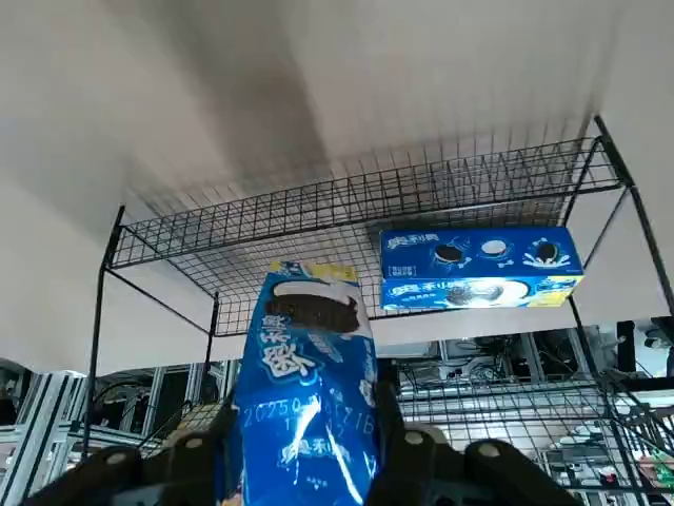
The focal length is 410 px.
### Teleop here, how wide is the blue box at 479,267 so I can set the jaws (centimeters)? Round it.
about 8 centimeters

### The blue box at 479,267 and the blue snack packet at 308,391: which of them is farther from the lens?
the blue box

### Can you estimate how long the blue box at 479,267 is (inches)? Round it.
about 7 inches

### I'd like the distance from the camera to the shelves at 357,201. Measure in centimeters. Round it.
about 36 centimeters

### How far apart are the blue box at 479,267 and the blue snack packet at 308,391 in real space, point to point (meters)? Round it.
about 0.26 meters

